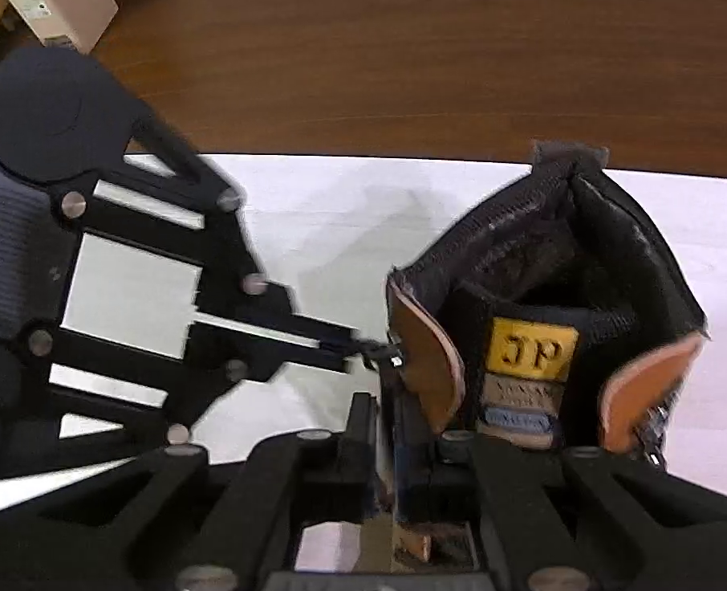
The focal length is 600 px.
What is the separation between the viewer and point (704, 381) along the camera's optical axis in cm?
30.9

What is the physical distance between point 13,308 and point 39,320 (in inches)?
0.39

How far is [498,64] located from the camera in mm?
1330

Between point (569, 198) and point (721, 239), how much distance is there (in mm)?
198

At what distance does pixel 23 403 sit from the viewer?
160 millimetres

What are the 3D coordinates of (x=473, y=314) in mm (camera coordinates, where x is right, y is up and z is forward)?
(37, -6, 199)

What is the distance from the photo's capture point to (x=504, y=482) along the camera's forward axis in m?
0.08

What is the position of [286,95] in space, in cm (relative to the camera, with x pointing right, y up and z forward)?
(-19.2, 49.3, 141.4)

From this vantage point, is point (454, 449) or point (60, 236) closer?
point (454, 449)

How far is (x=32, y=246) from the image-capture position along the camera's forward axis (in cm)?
16.1

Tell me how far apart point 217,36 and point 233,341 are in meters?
1.61

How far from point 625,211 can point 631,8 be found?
1490mm

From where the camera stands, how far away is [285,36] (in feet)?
4.99

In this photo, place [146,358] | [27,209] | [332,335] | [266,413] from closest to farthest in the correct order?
[27,209], [146,358], [332,335], [266,413]

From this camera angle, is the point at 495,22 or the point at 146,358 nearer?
the point at 146,358

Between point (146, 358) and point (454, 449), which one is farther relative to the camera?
point (146, 358)

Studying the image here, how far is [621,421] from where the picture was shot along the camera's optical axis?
0.531 ft

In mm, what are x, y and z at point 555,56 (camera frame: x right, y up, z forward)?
(464, 576, 1309)

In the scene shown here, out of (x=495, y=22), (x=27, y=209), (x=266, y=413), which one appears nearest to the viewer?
(x=27, y=209)

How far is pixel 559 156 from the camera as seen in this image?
0.23 meters

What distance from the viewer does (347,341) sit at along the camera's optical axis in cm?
25.0

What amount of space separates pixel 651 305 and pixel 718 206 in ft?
0.79

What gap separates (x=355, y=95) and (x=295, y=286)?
3.545 feet
